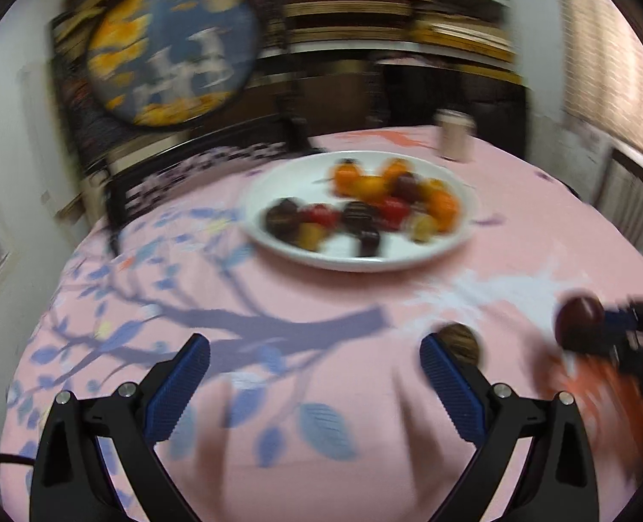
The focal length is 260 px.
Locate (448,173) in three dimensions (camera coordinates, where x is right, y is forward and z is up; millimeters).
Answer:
(163, 295, 112)

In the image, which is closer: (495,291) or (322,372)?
(322,372)

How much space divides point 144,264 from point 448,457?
1.139 feet

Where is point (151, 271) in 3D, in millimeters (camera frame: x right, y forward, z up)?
(-194, 256, -12)

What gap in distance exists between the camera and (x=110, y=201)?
297 mm

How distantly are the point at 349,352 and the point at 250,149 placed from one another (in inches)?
15.69

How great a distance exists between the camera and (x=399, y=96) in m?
0.973

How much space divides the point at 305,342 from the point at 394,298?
75mm

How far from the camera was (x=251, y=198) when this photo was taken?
0.922 ft

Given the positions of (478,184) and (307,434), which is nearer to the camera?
(307,434)

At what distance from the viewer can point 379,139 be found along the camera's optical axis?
52.9cm

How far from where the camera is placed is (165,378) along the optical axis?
0.240 feet

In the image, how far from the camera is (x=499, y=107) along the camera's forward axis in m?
1.268

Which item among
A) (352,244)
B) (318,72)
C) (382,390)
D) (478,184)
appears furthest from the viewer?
(318,72)

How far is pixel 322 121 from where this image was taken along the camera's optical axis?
1.053 meters

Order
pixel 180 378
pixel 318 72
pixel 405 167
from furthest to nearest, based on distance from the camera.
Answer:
1. pixel 318 72
2. pixel 405 167
3. pixel 180 378

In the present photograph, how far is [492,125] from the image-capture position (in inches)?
55.33

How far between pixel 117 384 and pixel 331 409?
17.1cm

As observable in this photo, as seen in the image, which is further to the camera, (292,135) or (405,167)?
(292,135)

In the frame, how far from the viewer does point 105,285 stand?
247 mm

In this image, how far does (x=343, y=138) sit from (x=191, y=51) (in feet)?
1.238

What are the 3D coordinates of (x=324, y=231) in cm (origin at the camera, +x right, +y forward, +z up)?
(0.3, 23.5, 2.6)

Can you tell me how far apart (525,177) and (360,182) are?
33.9 centimetres
